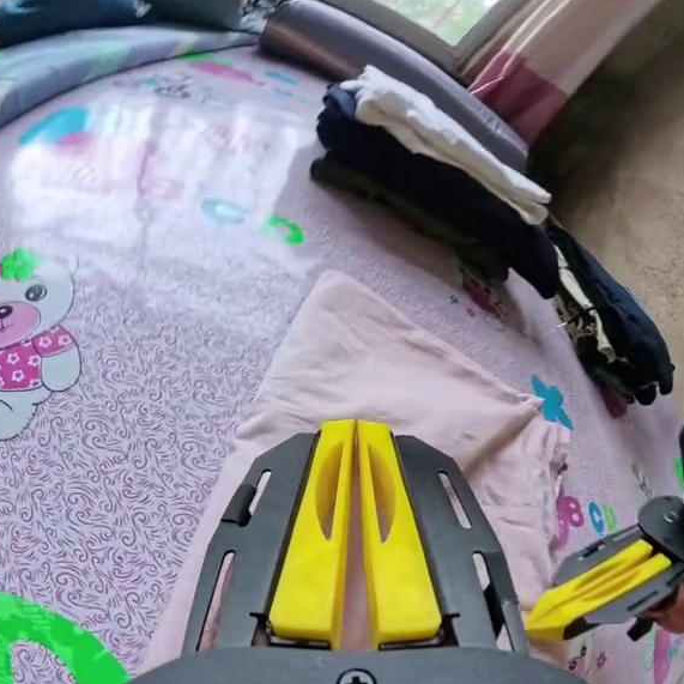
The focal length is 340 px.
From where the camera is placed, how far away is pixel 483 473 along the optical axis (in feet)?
0.72

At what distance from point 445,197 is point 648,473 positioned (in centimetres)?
68.1

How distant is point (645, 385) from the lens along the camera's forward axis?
0.51 m

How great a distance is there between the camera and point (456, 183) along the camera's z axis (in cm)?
39.6

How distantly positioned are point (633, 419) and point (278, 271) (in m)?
0.81

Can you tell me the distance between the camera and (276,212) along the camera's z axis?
329 mm

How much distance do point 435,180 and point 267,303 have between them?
0.930ft

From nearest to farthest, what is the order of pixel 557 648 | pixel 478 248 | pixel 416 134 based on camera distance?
pixel 557 648 < pixel 416 134 < pixel 478 248

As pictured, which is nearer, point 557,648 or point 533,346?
point 557,648

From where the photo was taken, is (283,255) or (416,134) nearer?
(283,255)

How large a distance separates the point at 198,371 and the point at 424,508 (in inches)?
6.12

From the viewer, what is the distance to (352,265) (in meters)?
0.33

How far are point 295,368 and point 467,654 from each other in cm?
18.9

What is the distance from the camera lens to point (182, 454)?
156 mm

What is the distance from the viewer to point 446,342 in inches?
13.10

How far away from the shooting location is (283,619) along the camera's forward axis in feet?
0.17

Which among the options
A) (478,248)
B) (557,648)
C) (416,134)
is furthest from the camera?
(478,248)

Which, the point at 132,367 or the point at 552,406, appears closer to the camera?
the point at 132,367

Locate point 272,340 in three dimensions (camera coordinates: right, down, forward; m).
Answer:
(-0.046, -0.002, 0.226)

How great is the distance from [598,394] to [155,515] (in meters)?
0.69

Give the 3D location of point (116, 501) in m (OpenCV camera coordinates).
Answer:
(-0.109, 0.067, 0.127)

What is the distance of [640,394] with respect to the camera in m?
0.55

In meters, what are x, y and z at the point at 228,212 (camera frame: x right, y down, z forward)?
(-0.103, -0.121, 0.297)
